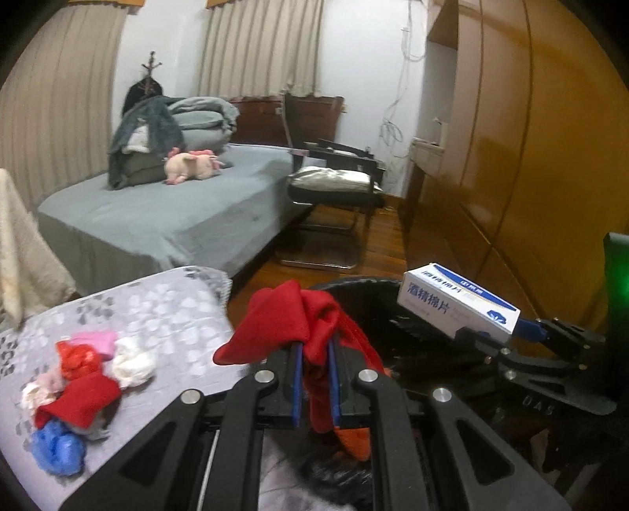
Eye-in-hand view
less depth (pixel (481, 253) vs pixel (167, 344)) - Pixel (167, 344)
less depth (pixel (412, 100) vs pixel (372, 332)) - Pixel (372, 332)
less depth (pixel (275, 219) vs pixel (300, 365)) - Pixel (300, 365)
